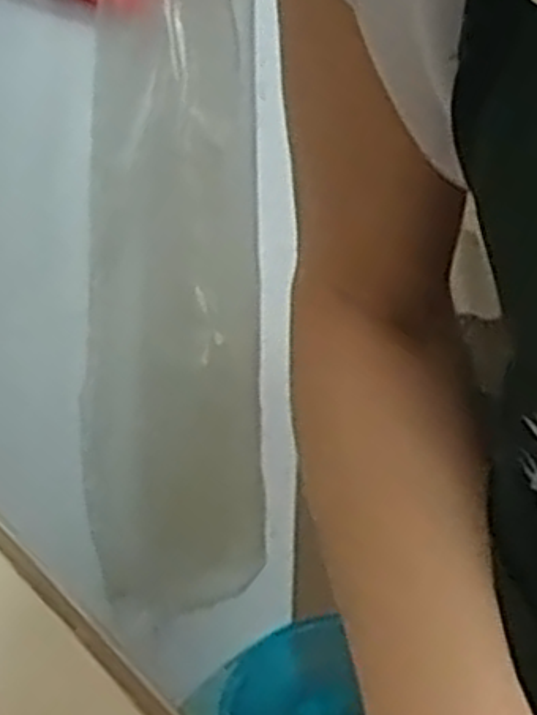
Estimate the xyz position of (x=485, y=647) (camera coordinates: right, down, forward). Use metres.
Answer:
(0.070, 0.092, 0.355)

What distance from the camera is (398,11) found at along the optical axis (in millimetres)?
298

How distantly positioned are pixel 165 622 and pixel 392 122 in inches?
32.96

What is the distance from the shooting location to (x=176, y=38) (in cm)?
82.2

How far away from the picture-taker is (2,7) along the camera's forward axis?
804 mm

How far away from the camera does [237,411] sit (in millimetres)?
1028

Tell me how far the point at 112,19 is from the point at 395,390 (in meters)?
0.51

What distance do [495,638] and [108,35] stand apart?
1.890ft

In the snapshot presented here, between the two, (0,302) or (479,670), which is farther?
(0,302)

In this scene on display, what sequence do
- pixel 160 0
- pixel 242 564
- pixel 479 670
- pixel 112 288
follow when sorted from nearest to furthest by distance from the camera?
pixel 479 670 < pixel 160 0 < pixel 112 288 < pixel 242 564

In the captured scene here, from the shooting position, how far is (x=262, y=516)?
1120mm

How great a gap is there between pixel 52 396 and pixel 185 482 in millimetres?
151

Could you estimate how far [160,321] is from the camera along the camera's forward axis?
929 millimetres

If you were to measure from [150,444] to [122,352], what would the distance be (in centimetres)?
10.6

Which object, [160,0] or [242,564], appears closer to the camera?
[160,0]

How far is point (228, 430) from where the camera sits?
3.392 ft

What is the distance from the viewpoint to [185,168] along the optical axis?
2.879 ft

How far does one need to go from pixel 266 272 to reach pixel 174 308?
0.09 m

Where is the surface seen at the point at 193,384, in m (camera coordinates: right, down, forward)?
(-0.068, 0.024, 0.977)

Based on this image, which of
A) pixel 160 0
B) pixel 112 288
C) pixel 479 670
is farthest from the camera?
pixel 112 288

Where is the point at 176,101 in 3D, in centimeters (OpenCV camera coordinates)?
(-7.5, -20.6, 84.4)

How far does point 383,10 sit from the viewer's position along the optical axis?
0.991 ft

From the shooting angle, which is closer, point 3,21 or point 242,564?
point 3,21
